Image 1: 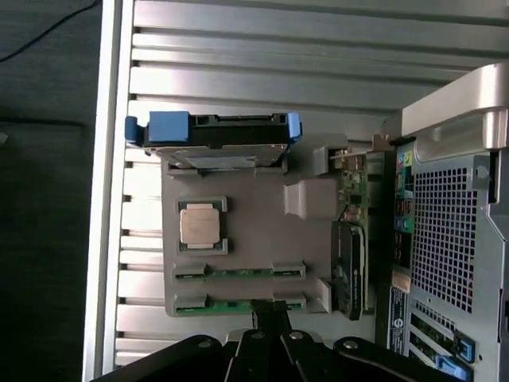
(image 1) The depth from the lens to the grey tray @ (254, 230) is 0.360 m.
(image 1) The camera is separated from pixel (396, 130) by 0.331 m.
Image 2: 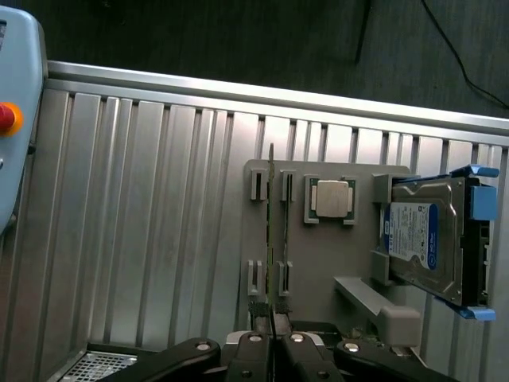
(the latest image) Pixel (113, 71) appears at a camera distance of 0.388 m.
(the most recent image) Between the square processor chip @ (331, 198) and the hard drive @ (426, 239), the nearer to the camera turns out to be the hard drive.
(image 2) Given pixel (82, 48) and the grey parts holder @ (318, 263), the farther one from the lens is pixel (82, 48).
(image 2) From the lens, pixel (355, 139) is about 0.400 m away.
